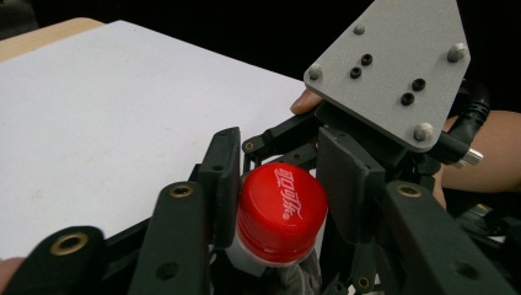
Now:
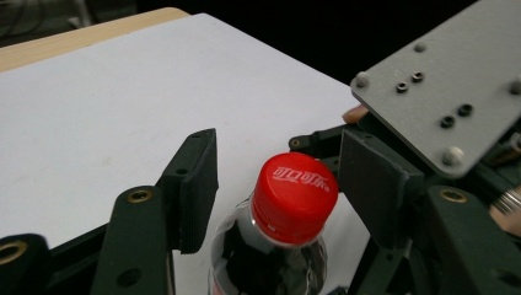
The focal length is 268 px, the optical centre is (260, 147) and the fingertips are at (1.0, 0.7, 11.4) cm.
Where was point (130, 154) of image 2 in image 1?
[66, 181]
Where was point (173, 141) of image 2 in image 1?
[115, 158]
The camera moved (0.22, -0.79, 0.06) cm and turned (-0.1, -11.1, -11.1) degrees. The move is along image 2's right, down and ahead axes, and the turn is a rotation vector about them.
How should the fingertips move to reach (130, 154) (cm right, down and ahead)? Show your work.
Same point in image 1: (66, 181)
Lens distortion: small
Corrected for the turn = (66, 181) rotated by (0.1, 11.1, 11.1) degrees = (134, 148)
Shift in y = 148 − 154 = -6 px, too small to triangulate
Depth by eye ≈ 30.5 cm
Right of the camera = (x − centre x) × depth / focal length = (130 − 260) × 30.5 / 268 = -14.8 cm
Down from the camera = (y − centre y) × depth / focal length = (154 − 147) × 30.5 / 268 = 0.8 cm
From the fingertips = (right, down, depth) − fingertips = (-14.8, 0.8, 30.5) − (1.0, 0.7, 11.4) = (-15.8, 0.1, 19.1) cm
Is that point where the fingertips would close? no
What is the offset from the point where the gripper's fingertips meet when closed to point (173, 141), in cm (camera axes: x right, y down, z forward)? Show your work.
Same point in image 1: (115, 158)
Lens distortion: small
Corrected for the turn = (115, 158) rotated by (0.1, 11.1, 11.1) degrees = (177, 136)
Shift in y = 136 − 141 = -5 px, too small to triangulate
Depth by eye ≈ 32.9 cm
Right of the camera = (x − centre x) × depth / focal length = (173 − 260) × 32.9 / 268 = -10.7 cm
Down from the camera = (y − centre y) × depth / focal length = (141 − 147) × 32.9 / 268 = -0.7 cm
From the fingertips = (right, down, depth) − fingertips = (-10.7, -0.7, 32.9) − (1.0, 0.7, 11.4) = (-11.7, -1.4, 21.5) cm
Is that point where the fingertips would close? no
